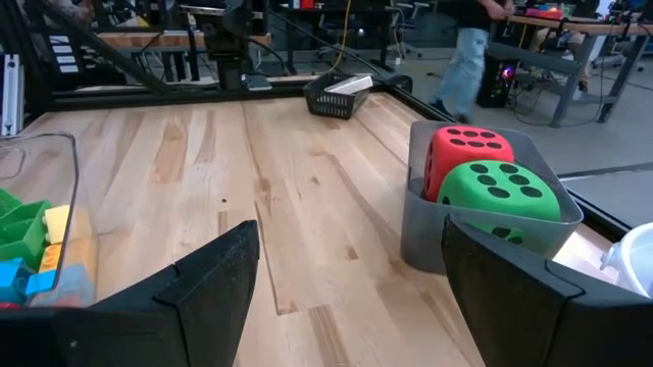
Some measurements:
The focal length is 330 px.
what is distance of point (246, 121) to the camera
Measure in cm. 63 cm
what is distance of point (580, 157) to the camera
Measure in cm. 239 cm
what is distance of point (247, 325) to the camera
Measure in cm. 26 cm
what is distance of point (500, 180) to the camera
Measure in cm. 30 cm
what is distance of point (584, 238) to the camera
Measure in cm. 36 cm
